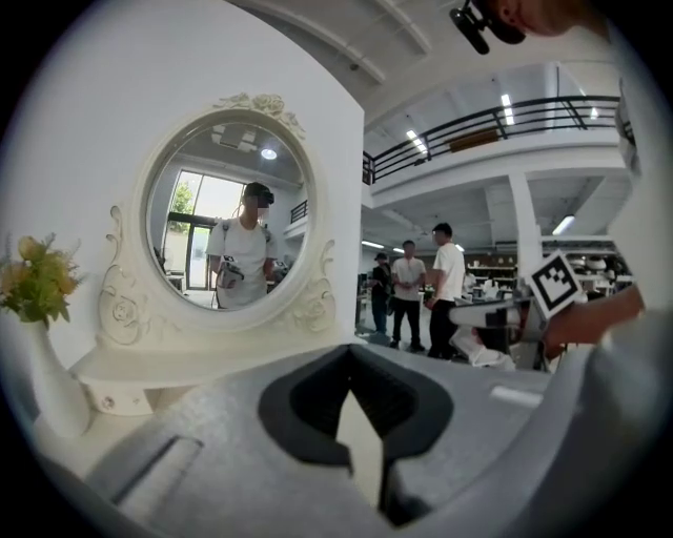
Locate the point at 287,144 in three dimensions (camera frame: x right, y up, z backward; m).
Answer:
(-0.179, 0.401, -0.428)

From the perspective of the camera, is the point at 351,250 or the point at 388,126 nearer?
the point at 351,250

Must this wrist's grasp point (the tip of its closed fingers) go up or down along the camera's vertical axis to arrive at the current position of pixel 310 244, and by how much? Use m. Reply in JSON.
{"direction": "up", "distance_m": 0.122}

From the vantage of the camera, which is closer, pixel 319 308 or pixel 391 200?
pixel 319 308

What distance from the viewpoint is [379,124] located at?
3.045 metres

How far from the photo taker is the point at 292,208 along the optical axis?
18.59 inches

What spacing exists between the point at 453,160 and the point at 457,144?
0.612m

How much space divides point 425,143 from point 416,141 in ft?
0.716

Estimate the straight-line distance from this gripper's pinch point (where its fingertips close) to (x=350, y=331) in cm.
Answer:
58.9

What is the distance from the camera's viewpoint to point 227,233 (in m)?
0.364

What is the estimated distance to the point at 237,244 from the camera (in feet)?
1.246

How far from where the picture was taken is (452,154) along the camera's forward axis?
173.2 centimetres

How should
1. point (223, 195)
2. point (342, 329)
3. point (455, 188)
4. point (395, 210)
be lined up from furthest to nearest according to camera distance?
point (395, 210)
point (455, 188)
point (342, 329)
point (223, 195)

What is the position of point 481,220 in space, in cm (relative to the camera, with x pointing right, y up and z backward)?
(339.0, 114.6, -306.9)

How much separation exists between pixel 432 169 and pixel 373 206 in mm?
1276

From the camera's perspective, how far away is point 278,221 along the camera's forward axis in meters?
0.449

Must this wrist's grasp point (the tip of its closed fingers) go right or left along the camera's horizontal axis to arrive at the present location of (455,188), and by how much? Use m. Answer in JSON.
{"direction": "right", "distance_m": 1.651}

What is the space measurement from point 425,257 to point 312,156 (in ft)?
16.378

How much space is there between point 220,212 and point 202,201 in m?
0.058

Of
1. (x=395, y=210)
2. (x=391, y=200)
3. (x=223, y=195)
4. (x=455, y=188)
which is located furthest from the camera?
(x=395, y=210)

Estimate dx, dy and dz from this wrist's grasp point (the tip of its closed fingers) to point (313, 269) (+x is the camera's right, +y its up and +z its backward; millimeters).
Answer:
(-94, 45, -369)

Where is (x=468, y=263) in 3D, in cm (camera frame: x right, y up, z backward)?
(472.5, 13.8, -504.1)

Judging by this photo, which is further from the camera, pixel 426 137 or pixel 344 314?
pixel 426 137

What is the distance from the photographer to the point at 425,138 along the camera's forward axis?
86.95 inches

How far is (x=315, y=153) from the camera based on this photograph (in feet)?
1.544

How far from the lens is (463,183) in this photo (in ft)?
5.637

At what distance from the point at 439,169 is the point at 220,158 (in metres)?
2.627
